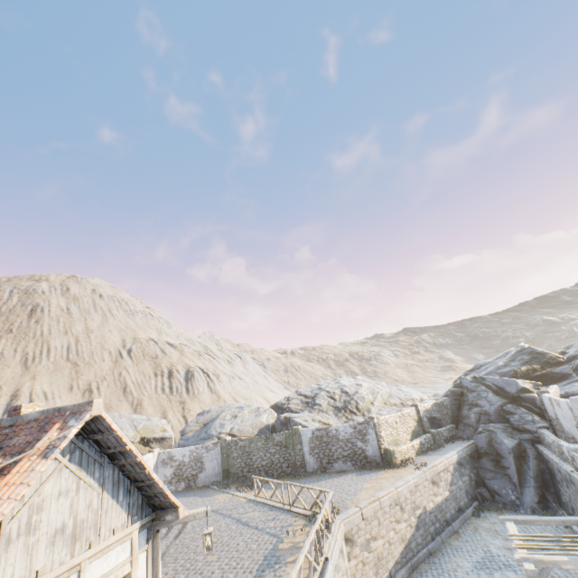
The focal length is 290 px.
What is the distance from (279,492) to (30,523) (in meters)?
16.0

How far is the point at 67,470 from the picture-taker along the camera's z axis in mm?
6145

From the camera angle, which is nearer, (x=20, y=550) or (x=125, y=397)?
(x=20, y=550)

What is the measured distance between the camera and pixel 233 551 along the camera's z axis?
38.8 feet

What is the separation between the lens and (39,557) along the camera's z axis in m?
5.34

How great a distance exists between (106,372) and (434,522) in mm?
53855

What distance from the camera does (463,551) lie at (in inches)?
587

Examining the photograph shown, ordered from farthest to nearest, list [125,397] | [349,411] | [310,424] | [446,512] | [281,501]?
[125,397] → [349,411] → [310,424] → [446,512] → [281,501]

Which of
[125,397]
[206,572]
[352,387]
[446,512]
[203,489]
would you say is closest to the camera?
[206,572]

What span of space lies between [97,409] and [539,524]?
15442mm

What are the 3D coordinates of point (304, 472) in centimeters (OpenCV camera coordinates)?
(115, 1334, 2098)

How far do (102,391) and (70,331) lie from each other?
2046 cm

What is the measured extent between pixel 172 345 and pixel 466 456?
6171cm

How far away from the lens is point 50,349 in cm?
5166

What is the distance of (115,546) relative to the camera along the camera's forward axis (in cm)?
675

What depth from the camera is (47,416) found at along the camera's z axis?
6312 millimetres

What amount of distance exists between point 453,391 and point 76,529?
2841 cm

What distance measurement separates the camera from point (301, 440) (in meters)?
22.1

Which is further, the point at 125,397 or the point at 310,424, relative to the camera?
the point at 125,397

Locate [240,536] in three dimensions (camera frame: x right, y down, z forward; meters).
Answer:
(-2.19, 11.19, 13.09)

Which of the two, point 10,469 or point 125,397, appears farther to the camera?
point 125,397

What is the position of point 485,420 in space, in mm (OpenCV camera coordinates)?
(15091, 10095, 22203)

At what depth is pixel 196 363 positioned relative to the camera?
2437 inches
